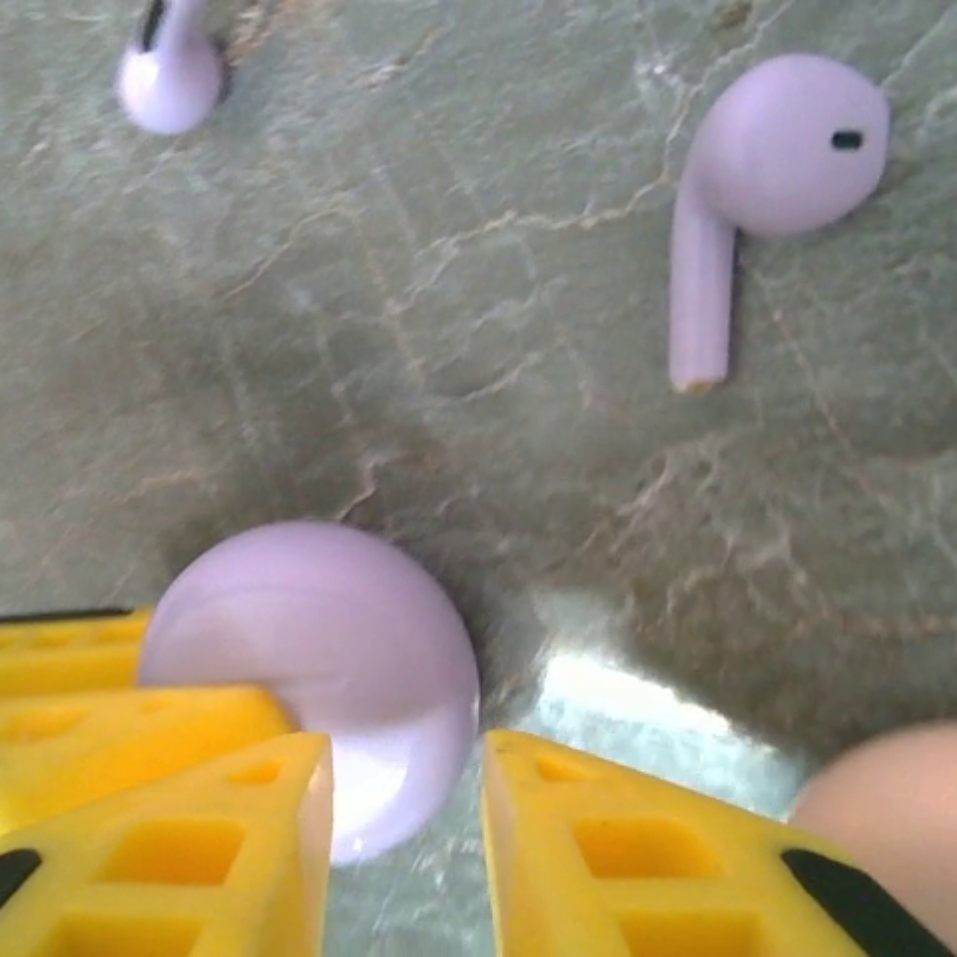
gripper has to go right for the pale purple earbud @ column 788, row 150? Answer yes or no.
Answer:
Yes
